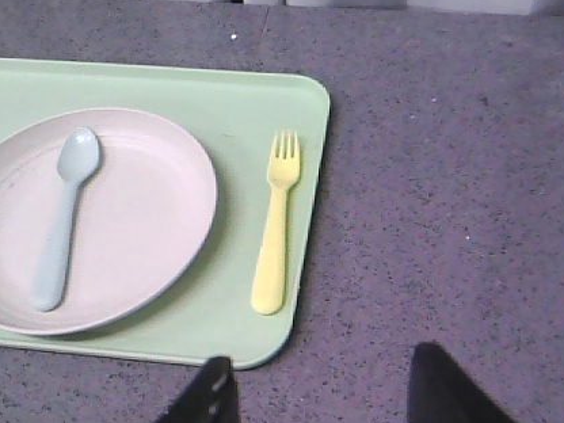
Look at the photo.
excess range of the surface at [152, 41] relative to the surface at [57, 324] - 18.5 cm.
depth at the surface at [285, 313] - 44.4 cm.
nearer the camera, the surface at [37, 186] or the surface at [400, 301] - The surface at [400, 301].
the surface at [236, 29] depth - 62.5 cm.
the surface at [285, 311] ↔ the surface at [57, 324] distance - 14.7 cm.
